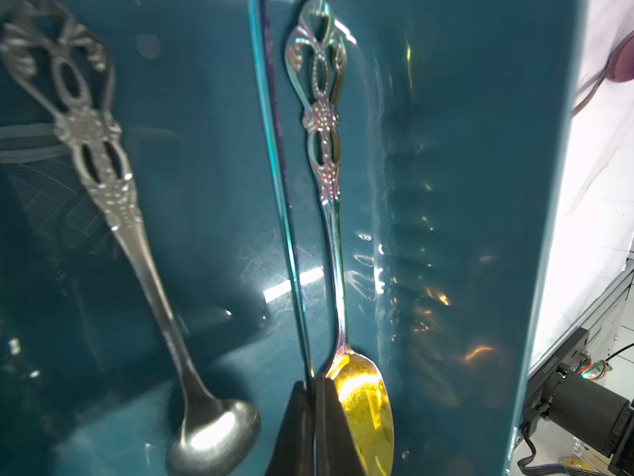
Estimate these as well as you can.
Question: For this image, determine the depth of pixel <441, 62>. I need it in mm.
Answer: 82 millimeters

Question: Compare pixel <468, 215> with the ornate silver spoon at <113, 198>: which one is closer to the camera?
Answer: the ornate silver spoon at <113, 198>

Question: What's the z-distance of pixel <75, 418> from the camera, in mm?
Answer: 76 millimeters

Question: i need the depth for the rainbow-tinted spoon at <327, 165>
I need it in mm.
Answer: 96 millimeters

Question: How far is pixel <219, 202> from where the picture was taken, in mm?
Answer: 83 millimeters

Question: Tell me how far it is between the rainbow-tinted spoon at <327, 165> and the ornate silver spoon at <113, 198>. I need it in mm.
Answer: 65 millimeters

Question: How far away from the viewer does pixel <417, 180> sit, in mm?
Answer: 104 millimeters

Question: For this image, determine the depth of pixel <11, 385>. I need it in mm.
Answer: 66 millimeters

